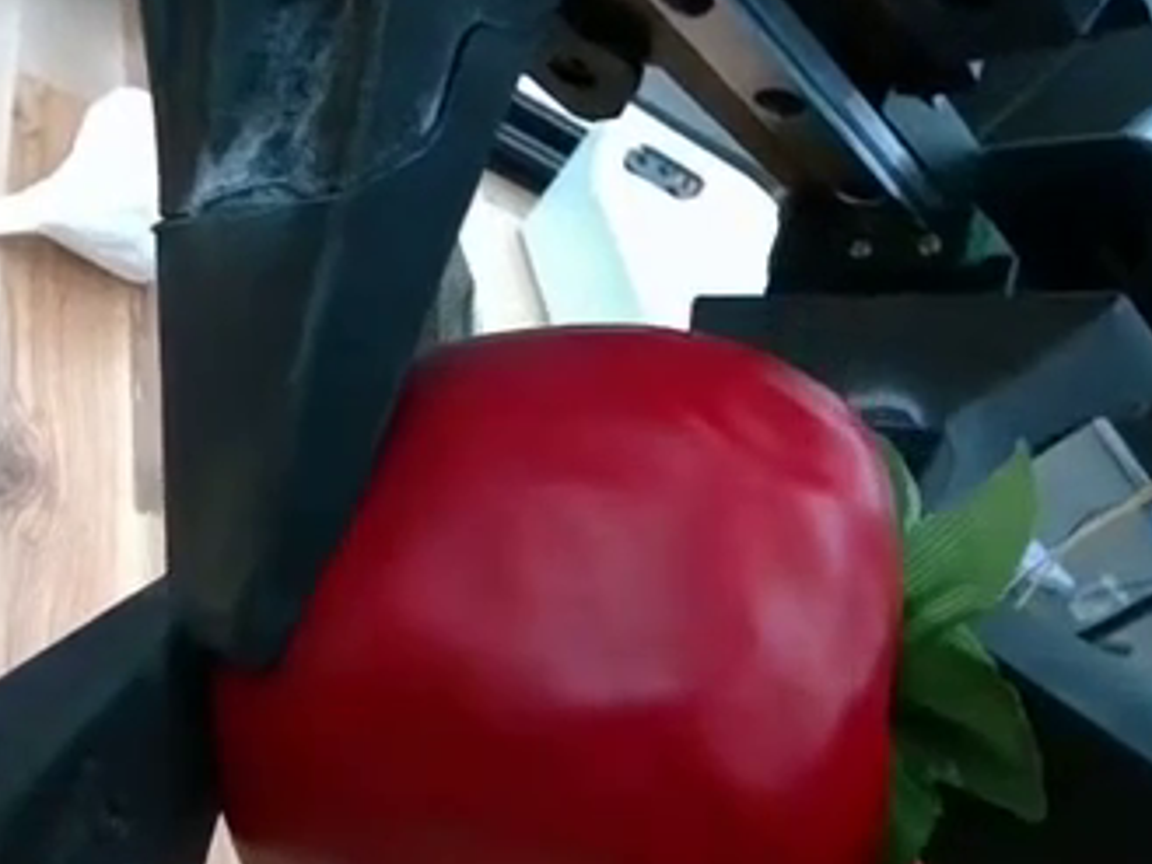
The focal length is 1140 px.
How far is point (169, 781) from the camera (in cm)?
8.9
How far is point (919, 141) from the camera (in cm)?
14.5
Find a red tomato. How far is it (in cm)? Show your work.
Pixel: (554, 760)
Edges: (218, 685), (891, 685)
Size in pixels = 891 - 218 = 673 px
Real size ≈ 5.0 cm
Distance = focal length * real size / size in pixels = 1140 * 5.0 / 673 = 8.5 cm
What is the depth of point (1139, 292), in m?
0.146
